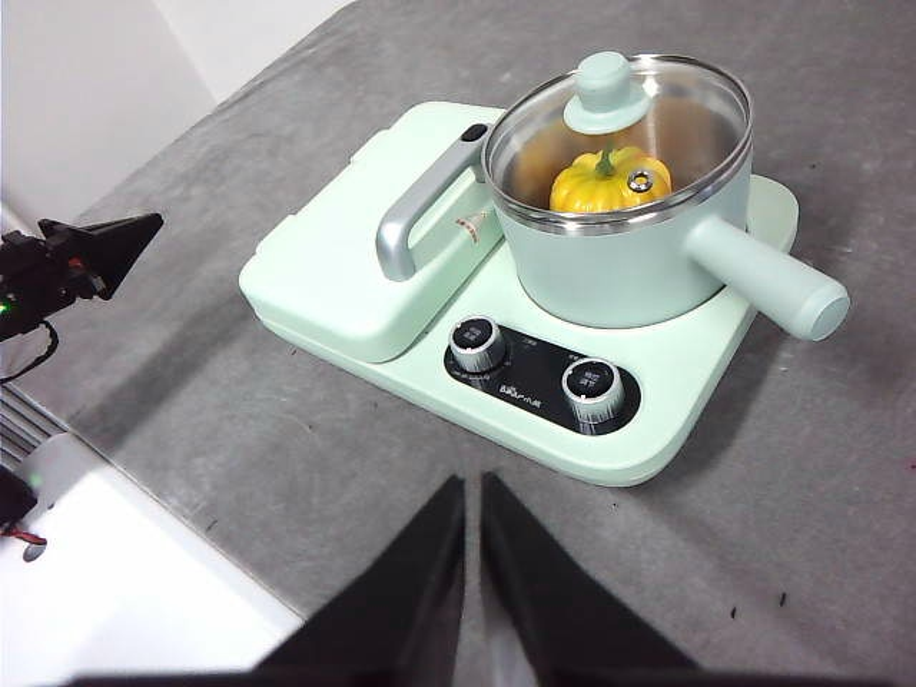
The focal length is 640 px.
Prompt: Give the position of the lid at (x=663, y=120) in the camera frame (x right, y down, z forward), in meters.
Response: (0.122, -0.139, 0.408)

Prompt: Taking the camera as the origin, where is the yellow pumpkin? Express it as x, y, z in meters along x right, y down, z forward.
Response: (0.080, -0.101, 0.417)

